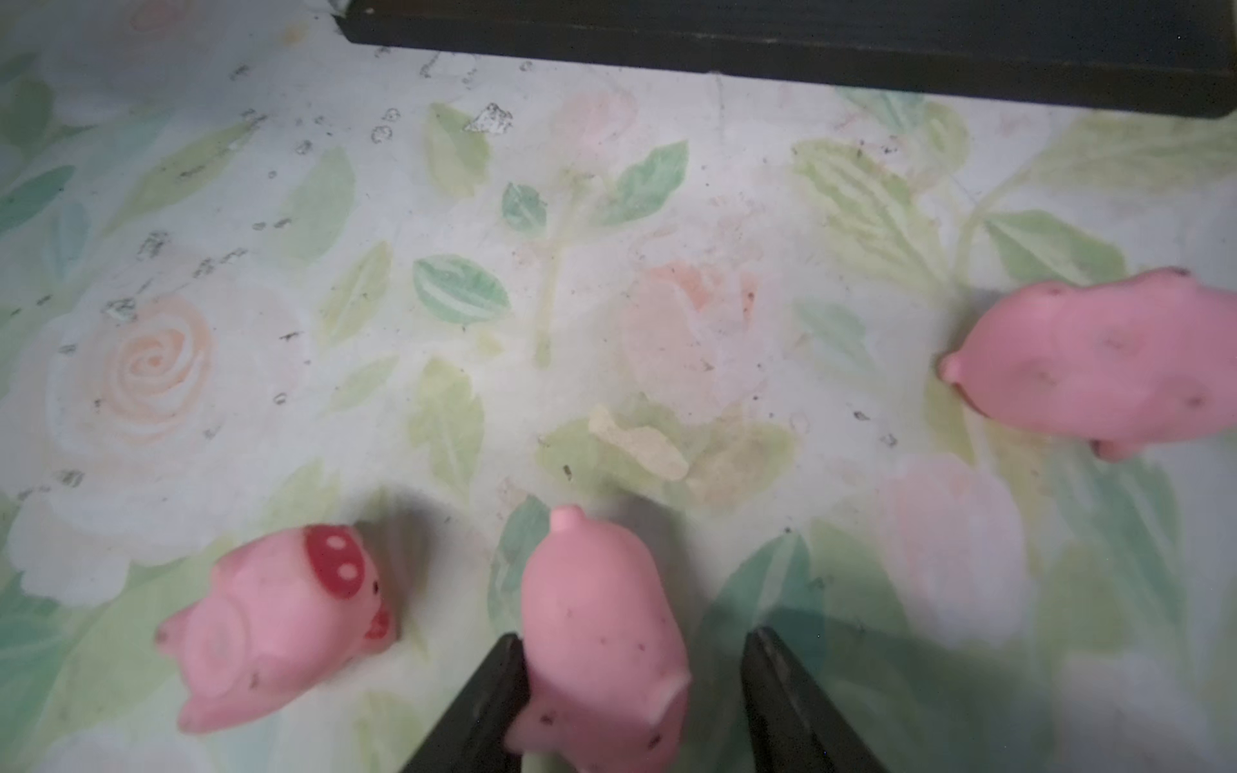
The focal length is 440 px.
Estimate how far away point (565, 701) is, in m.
0.08
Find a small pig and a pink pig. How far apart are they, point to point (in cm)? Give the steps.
Small pig: pixel (603, 712), depth ≈ 7.5 cm
Pink pig: pixel (290, 616), depth ≈ 8.4 cm
Gap in the image plane ≈ 6.2 cm
Depth gap = 8.4 - 7.5 = 0.9 cm
Total distance = √(gap in the image plane² + depth gap²) = √(6.2² + 0.9²) = 6.3 cm
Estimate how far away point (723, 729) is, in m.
0.09
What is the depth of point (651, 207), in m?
0.13
